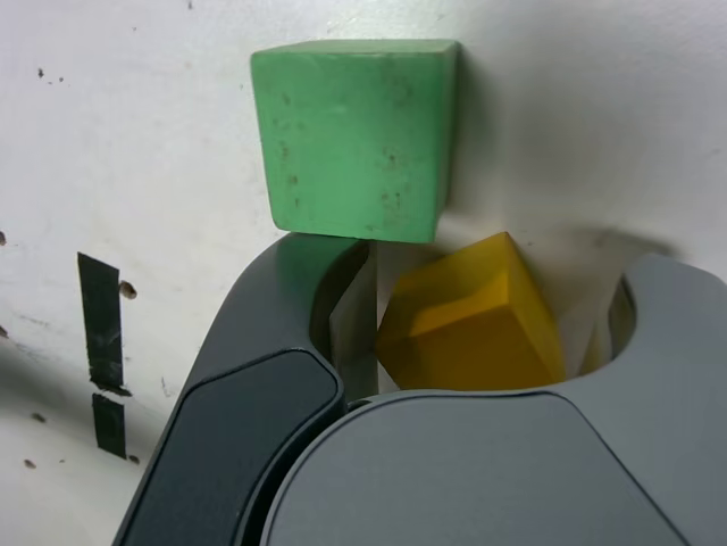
Please determine how far apart the spot at (x=353, y=162) and the spot at (x=477, y=352) are. In centimetres, please.
5.7 cm
I'd like to know the distance between the spot at (x=633, y=400) and the spot at (x=31, y=348). In centimetres, please.
27.7 cm
Depth to the spot at (x=418, y=262), please. In centimetres, please.
14.4 cm
What's the distance from my viewpoint to the spot at (x=633, y=400)? In centimetres, please.
6.0 cm
What's the camera depth reading for the spot at (x=31, y=348)? In centimetres, please.
23.6 cm
depth of the spot at (x=477, y=352)
In centimetres, please.
11.3 cm
Can you tell me whether the spot at (x=55, y=341) or the spot at (x=353, y=162) is closer to the camera?
the spot at (x=353, y=162)
